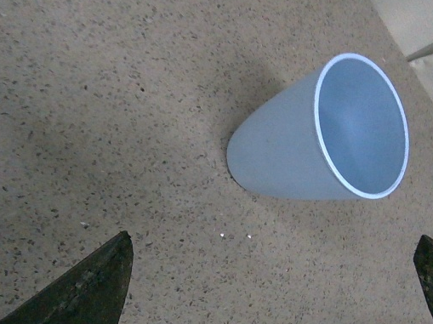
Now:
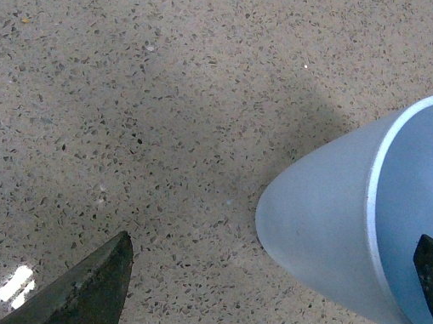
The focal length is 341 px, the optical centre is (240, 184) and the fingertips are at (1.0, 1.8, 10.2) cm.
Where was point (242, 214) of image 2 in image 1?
[216, 151]
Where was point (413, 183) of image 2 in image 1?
[335, 120]
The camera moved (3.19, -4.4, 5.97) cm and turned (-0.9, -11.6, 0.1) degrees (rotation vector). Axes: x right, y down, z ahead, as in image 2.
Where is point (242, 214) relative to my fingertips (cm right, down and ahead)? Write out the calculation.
In image 1: (216, 151)
Lens distortion: small
Corrected for the turn = (216, 151) rotated by (0.9, 11.6, -0.1) degrees = (285, 145)
Parallax in y = 145 − 214 = -69 px
Pixels from centre = 145 − 184 = -39 px
Depth = (focal length × move down − pixels from centre × move ahead) ÷ parallax = (341 × (-4.4) − (-39) × 5.97) ÷ (-69) = (-1500.4 − (-232.83)) ÷ (-69) = -1267.57 ÷ (-69) = 18.4 cm
Right of the camera = (x − centre x) × depth ÷ focal length = (242 − 240) × 18.4 ÷ 341 = 0.1 cm
Down from the camera = (y − centre y) × depth ÷ focal length = (214 − 184) × 18.4 ÷ 341 = 1.6 cm
Offset = (right, down, depth) − fingertips = (0.1, 1.6, 18.4) − (1.0, 1.8, 10.2) = (-0.9, -0.2, 8.2) cm
Between the fingers? no
